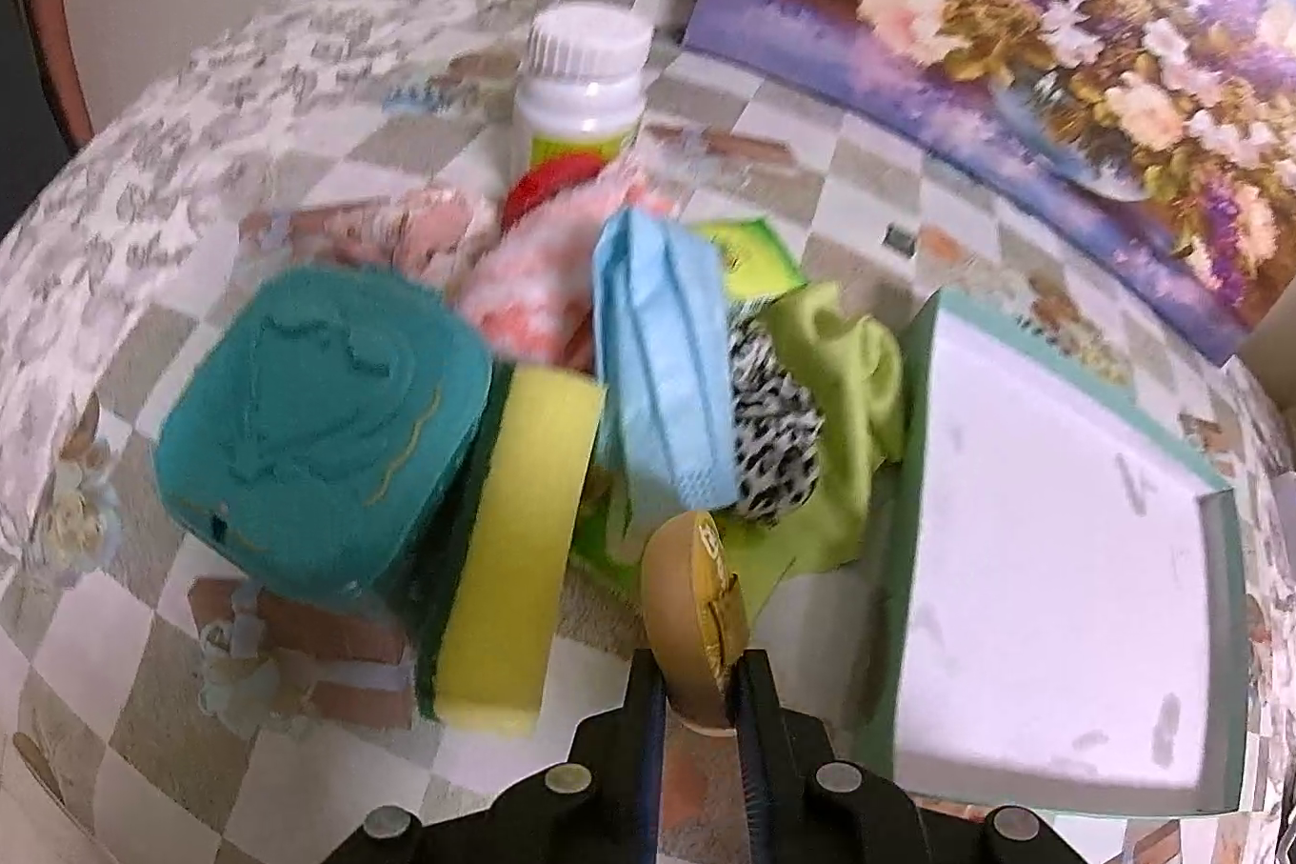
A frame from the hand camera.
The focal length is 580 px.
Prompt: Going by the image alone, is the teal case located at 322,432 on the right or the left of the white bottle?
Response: left

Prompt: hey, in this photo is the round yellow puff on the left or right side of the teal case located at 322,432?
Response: right

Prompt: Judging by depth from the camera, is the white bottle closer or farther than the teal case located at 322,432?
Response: farther

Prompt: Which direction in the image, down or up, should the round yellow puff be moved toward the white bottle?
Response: up

